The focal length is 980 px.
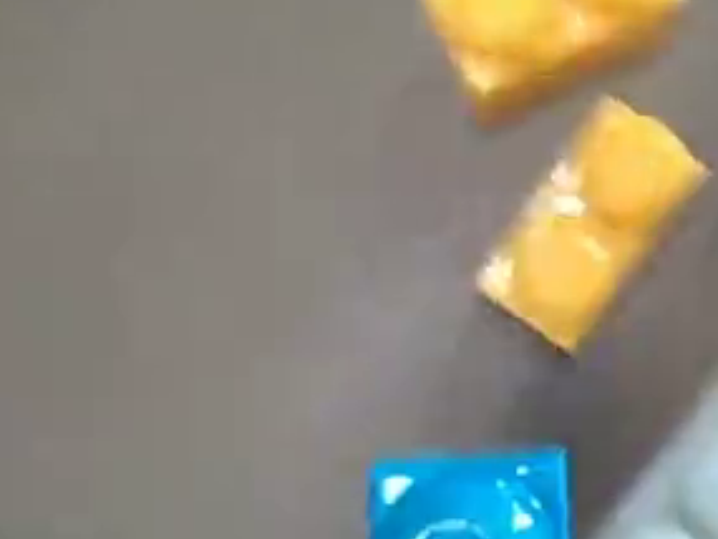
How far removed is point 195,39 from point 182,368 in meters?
0.101

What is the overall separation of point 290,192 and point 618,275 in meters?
0.110

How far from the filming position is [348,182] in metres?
0.307

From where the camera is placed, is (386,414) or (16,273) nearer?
(386,414)

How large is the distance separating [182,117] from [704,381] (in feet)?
0.585

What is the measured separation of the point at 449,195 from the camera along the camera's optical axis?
0.301 meters

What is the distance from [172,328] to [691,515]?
0.165 meters

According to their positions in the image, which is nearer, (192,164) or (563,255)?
(563,255)

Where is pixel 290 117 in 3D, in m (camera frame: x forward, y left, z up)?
(0.312, 0.019, 0.046)

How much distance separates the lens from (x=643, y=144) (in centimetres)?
23.8

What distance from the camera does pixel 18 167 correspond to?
326 millimetres

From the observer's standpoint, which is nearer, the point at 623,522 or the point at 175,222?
the point at 623,522

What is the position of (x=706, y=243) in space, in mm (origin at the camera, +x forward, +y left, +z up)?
(284, -105, 9)

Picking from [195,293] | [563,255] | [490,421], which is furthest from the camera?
[195,293]

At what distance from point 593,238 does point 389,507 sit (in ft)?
0.439

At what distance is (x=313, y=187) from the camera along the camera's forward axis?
30.9 centimetres

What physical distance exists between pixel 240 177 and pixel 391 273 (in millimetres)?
55

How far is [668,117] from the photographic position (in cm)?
29.0

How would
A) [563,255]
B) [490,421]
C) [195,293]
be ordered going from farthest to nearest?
1. [195,293]
2. [490,421]
3. [563,255]

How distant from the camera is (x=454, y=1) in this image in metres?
0.250

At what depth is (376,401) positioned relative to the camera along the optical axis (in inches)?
11.78

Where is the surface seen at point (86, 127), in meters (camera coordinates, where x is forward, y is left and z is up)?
(0.323, 0.081, 0.042)

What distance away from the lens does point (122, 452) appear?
1.027 ft
